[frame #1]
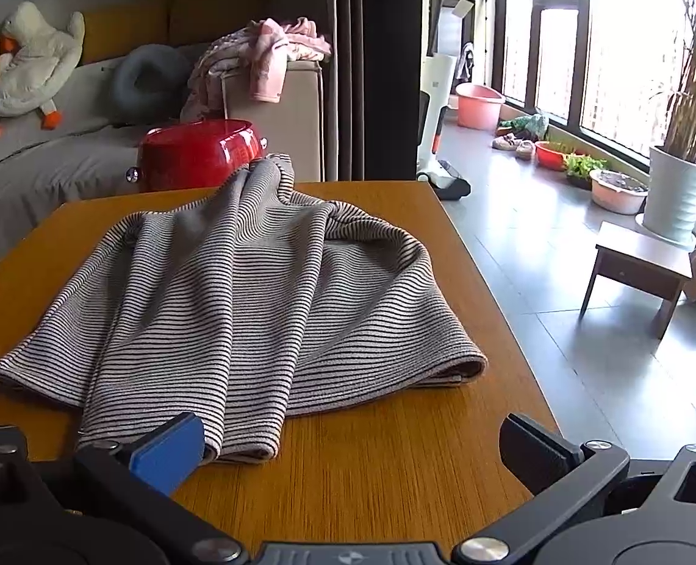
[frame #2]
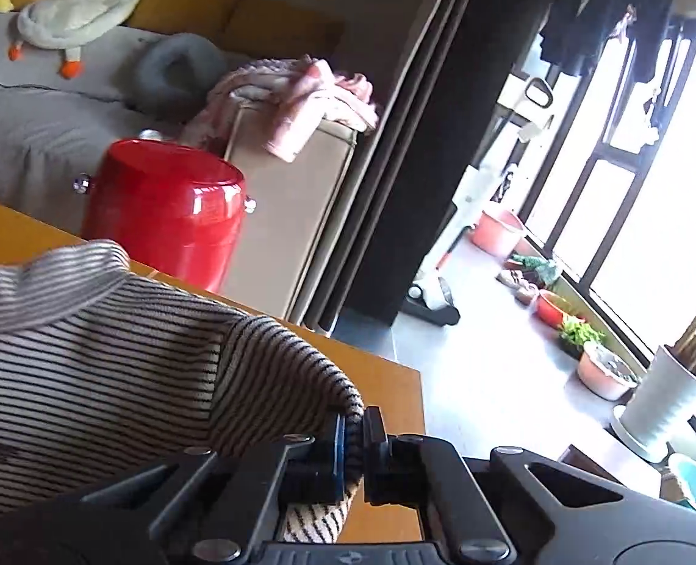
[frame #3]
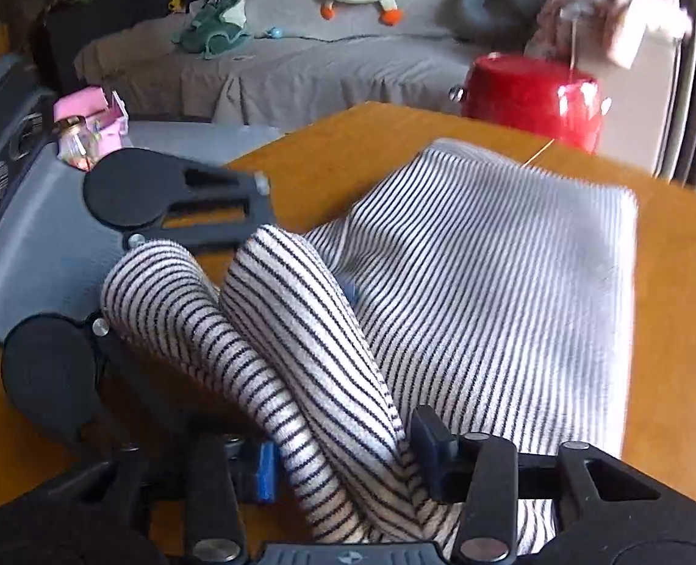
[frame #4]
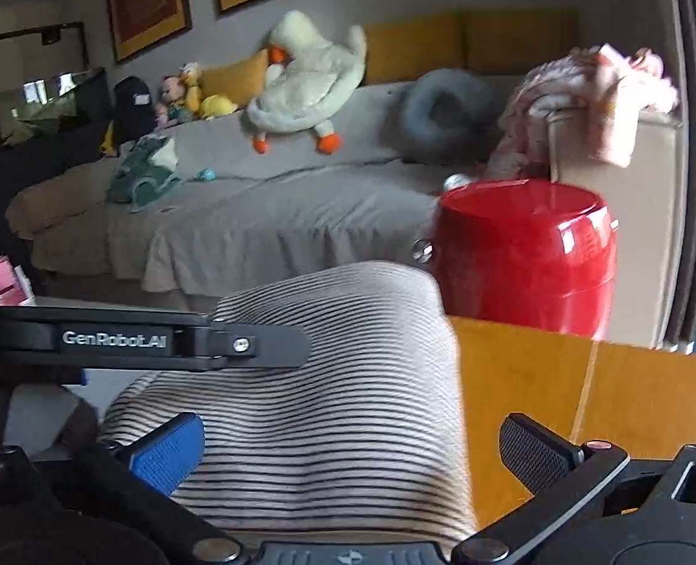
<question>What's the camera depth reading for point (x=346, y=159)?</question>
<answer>154.9 centimetres</answer>
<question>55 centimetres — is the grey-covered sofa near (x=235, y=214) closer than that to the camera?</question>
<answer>nope</answer>
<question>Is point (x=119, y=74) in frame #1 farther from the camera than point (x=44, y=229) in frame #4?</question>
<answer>nope</answer>
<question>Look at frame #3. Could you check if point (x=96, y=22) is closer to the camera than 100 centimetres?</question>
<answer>nope</answer>
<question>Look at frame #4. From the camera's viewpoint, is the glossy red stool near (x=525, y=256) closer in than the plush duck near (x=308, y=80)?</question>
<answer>yep</answer>
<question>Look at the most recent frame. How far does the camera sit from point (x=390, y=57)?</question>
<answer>148.3 centimetres</answer>
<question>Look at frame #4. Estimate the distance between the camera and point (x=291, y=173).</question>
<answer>159.0 centimetres</answer>
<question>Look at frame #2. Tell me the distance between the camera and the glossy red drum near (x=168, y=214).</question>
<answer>58.6 centimetres</answer>
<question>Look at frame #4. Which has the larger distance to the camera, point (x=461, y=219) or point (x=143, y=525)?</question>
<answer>point (x=461, y=219)</answer>
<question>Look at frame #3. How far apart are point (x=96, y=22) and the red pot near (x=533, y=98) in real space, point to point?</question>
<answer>252.1 centimetres</answer>
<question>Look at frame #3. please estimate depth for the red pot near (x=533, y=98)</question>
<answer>64.5 centimetres</answer>
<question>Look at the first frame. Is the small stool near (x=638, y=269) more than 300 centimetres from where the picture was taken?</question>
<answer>nope</answer>
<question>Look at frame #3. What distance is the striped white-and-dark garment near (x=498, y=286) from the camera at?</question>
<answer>23.3 centimetres</answer>
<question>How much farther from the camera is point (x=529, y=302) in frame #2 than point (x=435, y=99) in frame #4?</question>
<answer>140.5 centimetres</answer>
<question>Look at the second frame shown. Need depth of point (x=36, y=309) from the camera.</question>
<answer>14.6 centimetres</answer>
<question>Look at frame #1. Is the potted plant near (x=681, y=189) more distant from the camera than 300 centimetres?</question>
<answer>nope</answer>
